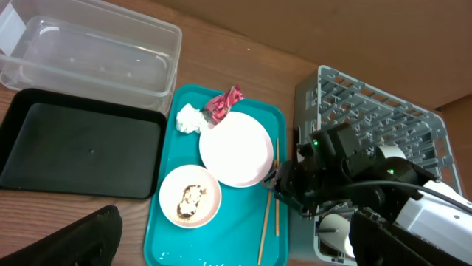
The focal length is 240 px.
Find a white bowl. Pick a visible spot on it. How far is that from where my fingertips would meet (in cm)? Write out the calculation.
Where the fingertips would meet: pixel (234, 218), depth ≈ 9.5 cm
White bowl: pixel (189, 174), depth ≈ 49.1 cm
Ahead = object depth - fingertip depth = 49.1 - 9.5 = 39.6 cm
Right of the fingertips ≈ -9.7 cm
Down from the fingertips ≈ 5.0 cm
Distance = sqrt(ahead^2 + right^2 + down^2) = sqrt(39.6^2 + (-9.7)^2 + 5.0^2) = 41.1 cm
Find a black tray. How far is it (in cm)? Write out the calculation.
Location: (81, 143)
Edge pixels: (78, 193), (85, 98)
Size in pixels = sqrt((85 - 78)^2 + (193 - 98)^2) = 95 px
Actual size ≈ 18.5 cm
Depth = focal length * actual size / size in pixels = 240 * 18.5 / 95 = 46.7 cm
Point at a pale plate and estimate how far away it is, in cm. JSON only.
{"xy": [237, 151], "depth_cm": 58.3}
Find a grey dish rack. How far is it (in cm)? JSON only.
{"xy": [336, 100], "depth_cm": 73.2}
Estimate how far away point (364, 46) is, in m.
0.724
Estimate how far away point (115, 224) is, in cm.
9.2
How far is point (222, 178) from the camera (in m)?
0.540
